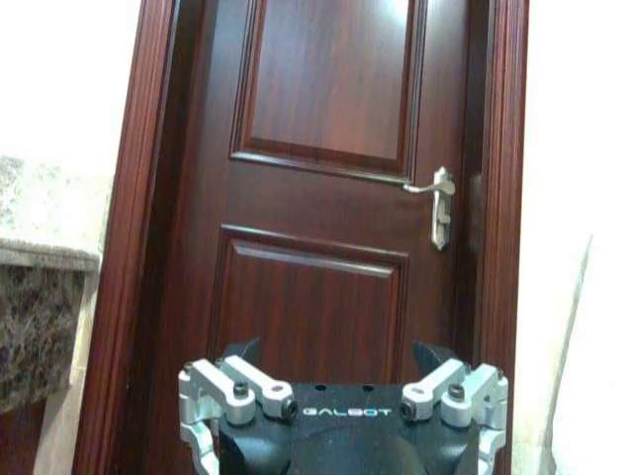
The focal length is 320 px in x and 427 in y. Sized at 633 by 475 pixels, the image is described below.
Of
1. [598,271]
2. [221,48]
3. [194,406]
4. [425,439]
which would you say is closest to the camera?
[425,439]

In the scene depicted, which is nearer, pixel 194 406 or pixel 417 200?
pixel 194 406

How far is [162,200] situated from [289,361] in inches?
15.23

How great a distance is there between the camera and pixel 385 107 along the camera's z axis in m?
0.779

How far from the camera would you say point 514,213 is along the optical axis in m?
0.636

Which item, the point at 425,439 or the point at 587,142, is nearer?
the point at 425,439

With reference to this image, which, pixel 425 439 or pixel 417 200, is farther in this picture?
pixel 417 200

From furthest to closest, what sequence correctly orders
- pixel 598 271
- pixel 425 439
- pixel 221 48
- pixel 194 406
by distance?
pixel 221 48 > pixel 598 271 > pixel 194 406 > pixel 425 439

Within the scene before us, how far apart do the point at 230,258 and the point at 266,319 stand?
0.439 ft

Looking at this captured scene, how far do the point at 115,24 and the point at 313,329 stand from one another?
2.195 ft

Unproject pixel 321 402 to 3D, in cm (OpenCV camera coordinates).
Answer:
(-0.1, 5.0, 13.2)

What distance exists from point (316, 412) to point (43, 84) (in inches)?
34.08

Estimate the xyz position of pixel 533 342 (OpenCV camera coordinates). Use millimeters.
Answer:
(419, 152, 637)

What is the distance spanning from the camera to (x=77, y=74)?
0.679 meters

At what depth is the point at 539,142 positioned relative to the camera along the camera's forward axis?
0.674 meters

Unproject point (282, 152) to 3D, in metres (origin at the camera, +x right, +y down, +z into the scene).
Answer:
(-0.099, -0.160, 0.766)

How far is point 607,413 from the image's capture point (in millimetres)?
626

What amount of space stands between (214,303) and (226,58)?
17.64 inches

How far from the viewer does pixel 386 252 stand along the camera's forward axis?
0.747m

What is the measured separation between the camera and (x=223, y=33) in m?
0.791

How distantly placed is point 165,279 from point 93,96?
0.329m

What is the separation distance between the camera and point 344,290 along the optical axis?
2.426ft

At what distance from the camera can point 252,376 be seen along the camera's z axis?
142 mm
